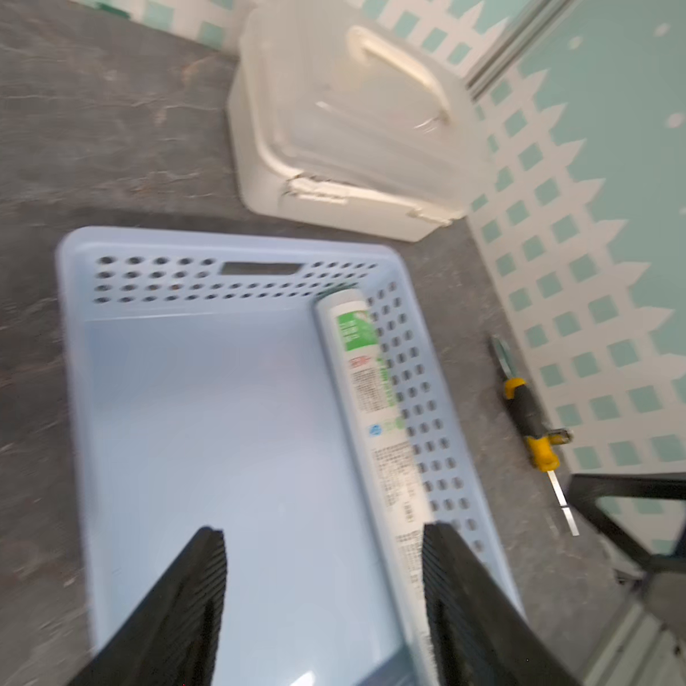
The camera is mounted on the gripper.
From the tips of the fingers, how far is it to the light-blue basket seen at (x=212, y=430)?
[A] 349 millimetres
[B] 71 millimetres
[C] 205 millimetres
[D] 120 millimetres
C
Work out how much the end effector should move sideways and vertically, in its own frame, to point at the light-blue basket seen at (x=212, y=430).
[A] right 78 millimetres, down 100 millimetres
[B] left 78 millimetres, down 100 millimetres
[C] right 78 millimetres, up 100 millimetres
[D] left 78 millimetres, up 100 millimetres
B
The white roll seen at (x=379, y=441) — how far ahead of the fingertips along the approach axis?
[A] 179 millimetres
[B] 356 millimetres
A
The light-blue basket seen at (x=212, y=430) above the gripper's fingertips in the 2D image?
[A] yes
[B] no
A
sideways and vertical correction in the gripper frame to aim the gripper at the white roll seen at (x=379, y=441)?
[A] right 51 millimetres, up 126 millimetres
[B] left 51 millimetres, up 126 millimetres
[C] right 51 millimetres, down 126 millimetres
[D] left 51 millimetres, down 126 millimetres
C
